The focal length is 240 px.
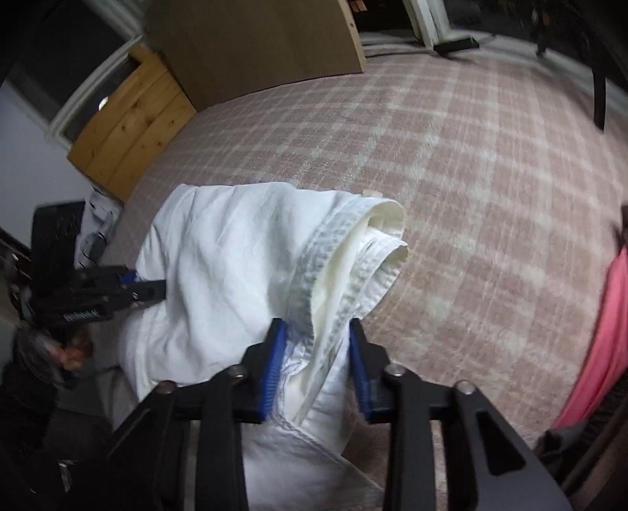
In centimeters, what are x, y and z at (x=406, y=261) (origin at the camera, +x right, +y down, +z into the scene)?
(5.8, 0.2, 14.4)

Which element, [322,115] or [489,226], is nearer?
[489,226]

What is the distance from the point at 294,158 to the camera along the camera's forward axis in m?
0.242

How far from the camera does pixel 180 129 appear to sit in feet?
1.916

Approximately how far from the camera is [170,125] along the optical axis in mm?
554

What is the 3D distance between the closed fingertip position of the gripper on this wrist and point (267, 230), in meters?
0.064

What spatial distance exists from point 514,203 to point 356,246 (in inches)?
4.84

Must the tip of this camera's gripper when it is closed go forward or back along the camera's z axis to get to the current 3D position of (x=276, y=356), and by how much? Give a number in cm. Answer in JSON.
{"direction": "back", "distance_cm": 3.5}

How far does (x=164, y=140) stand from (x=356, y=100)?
621 mm

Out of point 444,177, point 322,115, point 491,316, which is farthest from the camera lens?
point 322,115

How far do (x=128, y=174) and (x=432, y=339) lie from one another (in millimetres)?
803

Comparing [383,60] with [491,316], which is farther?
[383,60]

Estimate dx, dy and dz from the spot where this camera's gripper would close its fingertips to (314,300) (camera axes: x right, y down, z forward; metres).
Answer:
(-0.001, -0.017, -0.018)

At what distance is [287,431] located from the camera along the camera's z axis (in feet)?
0.309

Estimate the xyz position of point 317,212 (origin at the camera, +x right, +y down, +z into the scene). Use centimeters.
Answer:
(0.2, -2.6, 13.1)

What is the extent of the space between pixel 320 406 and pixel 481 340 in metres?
0.094

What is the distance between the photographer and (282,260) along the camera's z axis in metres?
0.131

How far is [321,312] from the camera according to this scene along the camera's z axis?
113 mm

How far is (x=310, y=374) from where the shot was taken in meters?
0.109

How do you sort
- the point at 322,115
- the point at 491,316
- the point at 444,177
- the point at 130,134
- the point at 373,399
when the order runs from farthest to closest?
the point at 130,134 → the point at 322,115 → the point at 444,177 → the point at 491,316 → the point at 373,399

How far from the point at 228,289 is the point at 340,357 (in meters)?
0.077

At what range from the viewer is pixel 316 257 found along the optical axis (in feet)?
0.371

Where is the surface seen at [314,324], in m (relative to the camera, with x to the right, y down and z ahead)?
(0.000, 0.031, 0.112)

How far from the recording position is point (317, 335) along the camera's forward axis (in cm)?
11.2

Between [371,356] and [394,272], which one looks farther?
[394,272]

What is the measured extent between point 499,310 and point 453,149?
0.433 ft

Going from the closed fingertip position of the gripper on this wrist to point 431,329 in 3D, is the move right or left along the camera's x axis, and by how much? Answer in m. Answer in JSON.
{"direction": "right", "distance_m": 0.065}
